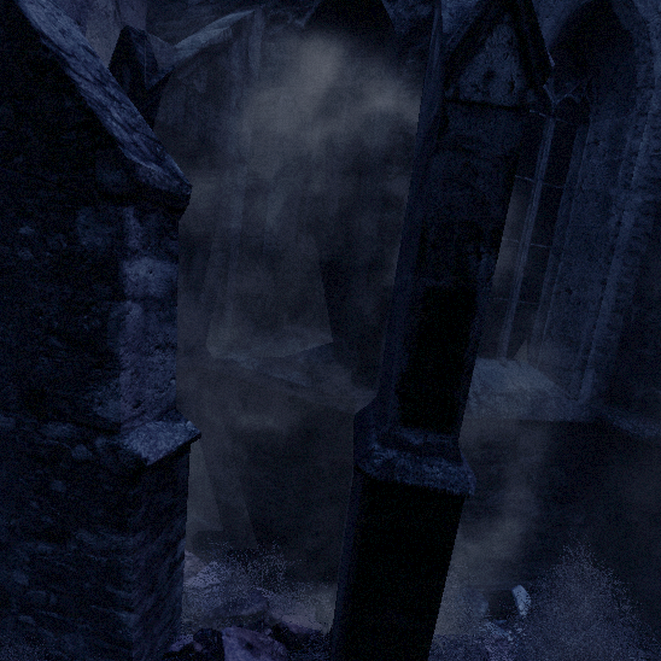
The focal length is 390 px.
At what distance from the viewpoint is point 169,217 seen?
112 inches

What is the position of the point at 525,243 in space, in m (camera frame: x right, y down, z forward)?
(2.18, -0.98, 4.32)

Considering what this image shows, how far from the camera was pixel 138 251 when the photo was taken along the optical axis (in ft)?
8.38

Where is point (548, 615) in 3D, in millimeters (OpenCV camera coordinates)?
(2254, 2948, 3938)

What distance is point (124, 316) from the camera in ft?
8.17

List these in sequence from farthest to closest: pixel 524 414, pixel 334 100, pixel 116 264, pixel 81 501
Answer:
pixel 334 100
pixel 524 414
pixel 81 501
pixel 116 264

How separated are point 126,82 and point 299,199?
1960mm

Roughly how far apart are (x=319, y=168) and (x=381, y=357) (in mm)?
2407

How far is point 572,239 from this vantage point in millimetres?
4244

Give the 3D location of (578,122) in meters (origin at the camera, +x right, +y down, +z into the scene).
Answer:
(2.68, -2.25, 4.18)

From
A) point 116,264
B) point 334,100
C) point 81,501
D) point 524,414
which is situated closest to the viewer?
point 116,264

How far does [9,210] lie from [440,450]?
3176 millimetres

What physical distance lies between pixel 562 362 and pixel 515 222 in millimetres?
1656

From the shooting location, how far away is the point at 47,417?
2.65 meters

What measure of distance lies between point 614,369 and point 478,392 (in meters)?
1.62

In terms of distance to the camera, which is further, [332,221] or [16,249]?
[332,221]

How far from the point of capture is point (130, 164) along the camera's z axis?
90.4 inches

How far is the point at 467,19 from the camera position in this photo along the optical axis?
2.19 meters

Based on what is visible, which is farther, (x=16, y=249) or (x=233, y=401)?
(x=233, y=401)

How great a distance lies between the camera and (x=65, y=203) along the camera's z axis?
239cm

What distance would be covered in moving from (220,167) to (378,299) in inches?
89.5

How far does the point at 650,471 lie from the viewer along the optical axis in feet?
12.7
